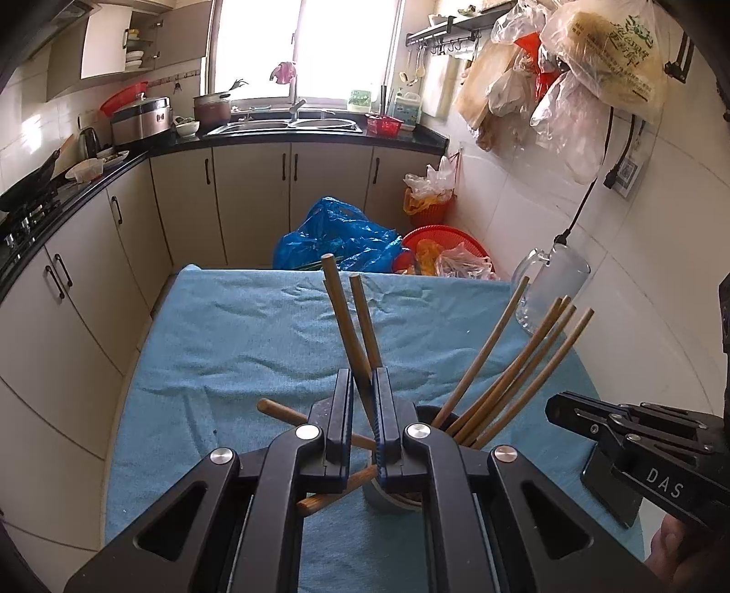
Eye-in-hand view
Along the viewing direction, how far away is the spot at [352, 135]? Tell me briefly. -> Around 107.9 cm.
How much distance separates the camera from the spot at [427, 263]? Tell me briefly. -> Roughly 85.5 cm from the viewpoint.
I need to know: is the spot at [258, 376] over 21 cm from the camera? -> Yes.
